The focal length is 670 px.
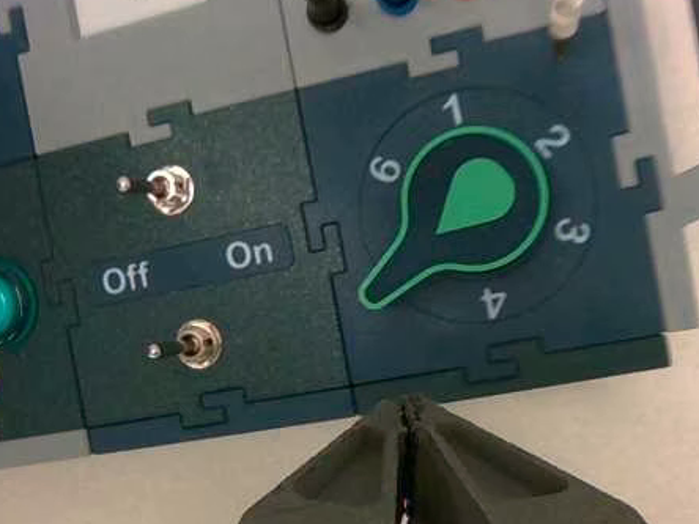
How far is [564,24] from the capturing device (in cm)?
18.7

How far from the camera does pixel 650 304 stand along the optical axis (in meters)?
0.203

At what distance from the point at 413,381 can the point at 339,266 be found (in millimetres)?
45

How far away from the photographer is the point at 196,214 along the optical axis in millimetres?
234

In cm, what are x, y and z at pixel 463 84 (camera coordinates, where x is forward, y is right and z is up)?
(21.6, 3.7, 5.6)

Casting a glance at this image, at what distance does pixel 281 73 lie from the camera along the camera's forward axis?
0.229 m

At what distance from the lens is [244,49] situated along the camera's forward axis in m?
0.231

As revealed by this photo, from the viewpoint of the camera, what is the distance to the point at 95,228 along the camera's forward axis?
9.52 inches

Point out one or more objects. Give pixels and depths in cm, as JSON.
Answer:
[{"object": "knob", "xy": [462, 227], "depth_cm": 19.5}]

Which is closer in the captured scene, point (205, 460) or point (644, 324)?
point (644, 324)

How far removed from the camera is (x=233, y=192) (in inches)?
9.10

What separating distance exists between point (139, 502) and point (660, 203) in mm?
273

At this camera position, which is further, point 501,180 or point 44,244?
point 44,244

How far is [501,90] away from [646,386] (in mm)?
153

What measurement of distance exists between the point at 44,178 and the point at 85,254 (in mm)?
32

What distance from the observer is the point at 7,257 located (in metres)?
0.249

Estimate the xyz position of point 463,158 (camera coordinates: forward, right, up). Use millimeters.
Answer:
(196, 33, 30)

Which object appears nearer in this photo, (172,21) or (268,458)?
(172,21)
